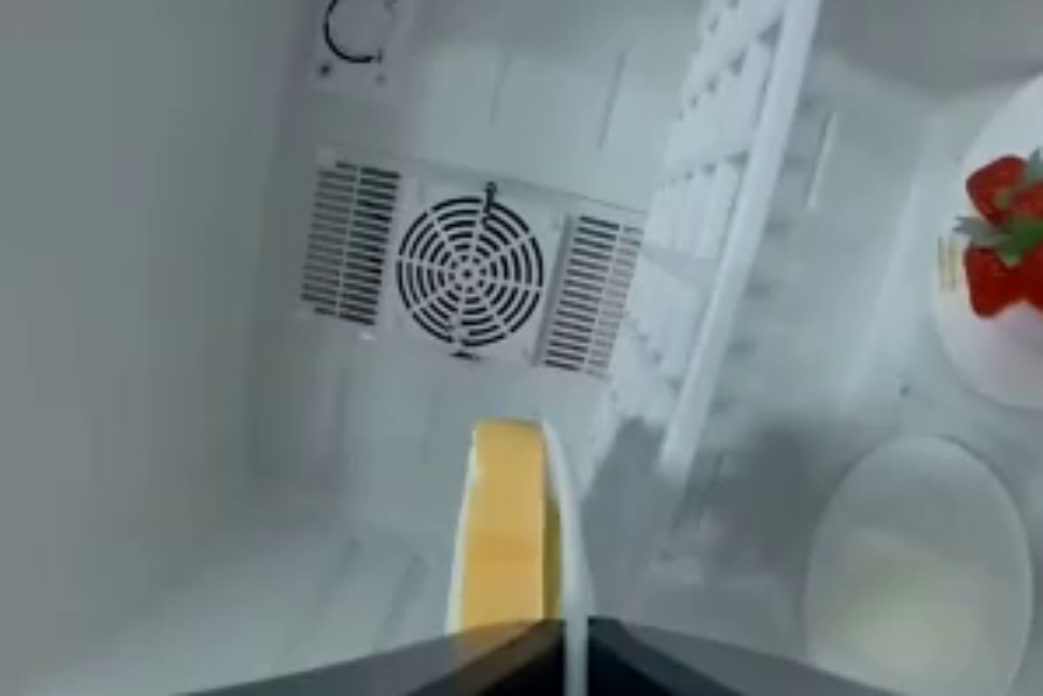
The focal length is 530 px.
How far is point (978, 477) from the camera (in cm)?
20.1
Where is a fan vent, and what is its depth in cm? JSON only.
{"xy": [467, 271], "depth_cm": 28.1}
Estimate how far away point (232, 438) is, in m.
0.291
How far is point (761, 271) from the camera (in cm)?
29.4
